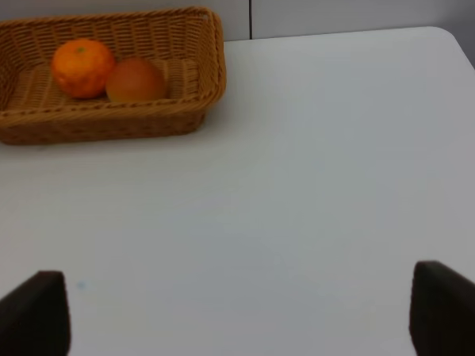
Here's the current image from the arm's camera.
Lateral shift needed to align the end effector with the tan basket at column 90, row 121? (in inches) left 5.6 inches
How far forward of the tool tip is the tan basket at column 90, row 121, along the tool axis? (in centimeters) 38.7 centimeters
